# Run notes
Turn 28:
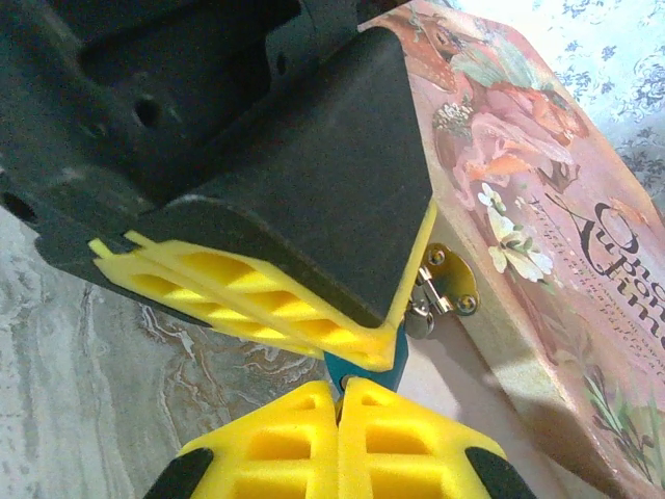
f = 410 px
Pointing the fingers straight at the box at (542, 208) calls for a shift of 2.9 inches right and 0.9 inches up.
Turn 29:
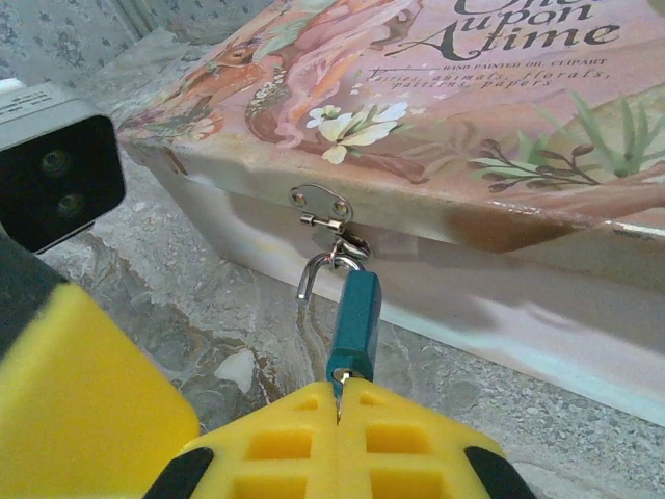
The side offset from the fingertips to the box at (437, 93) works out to 1.2 inches right.
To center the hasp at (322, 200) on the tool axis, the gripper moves 0.2 inches left and 1.3 inches up.
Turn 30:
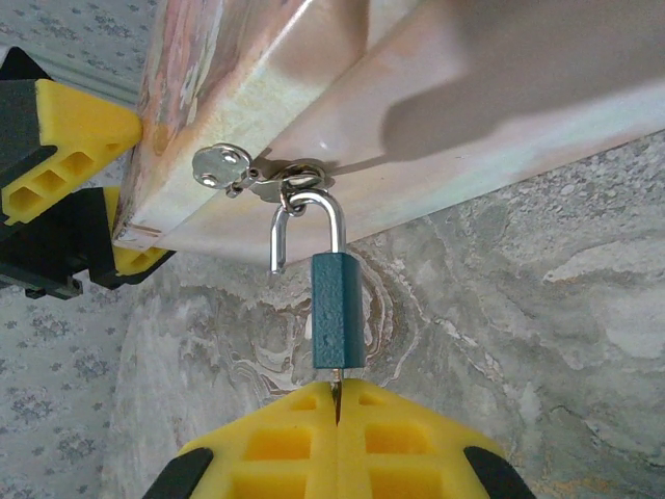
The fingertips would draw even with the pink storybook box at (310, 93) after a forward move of 0.5 inches.
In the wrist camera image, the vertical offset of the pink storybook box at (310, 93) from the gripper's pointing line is 2.6 inches up.
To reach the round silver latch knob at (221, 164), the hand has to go left.
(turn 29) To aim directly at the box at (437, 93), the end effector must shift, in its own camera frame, up.
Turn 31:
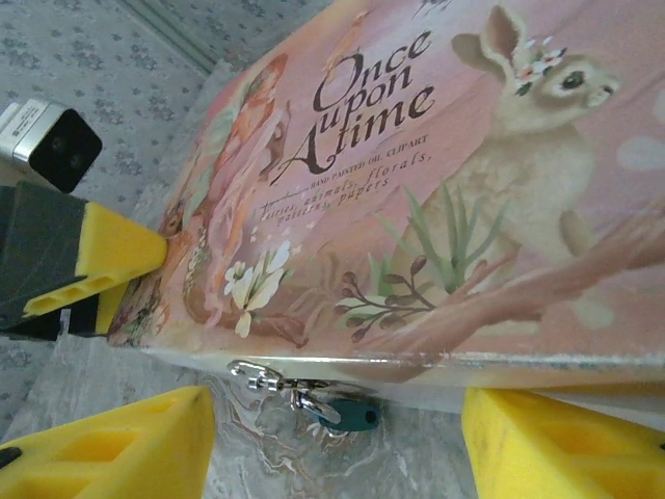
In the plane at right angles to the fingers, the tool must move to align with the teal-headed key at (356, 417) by 0.3 inches right and 2.3 inches down.
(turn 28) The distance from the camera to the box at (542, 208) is 5.7 inches.
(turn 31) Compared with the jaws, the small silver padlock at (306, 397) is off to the left.
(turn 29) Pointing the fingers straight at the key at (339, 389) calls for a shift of 0.0 inches right and 0.3 inches up.
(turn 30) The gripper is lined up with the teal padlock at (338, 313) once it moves 0.0 inches left and 0.9 inches up.
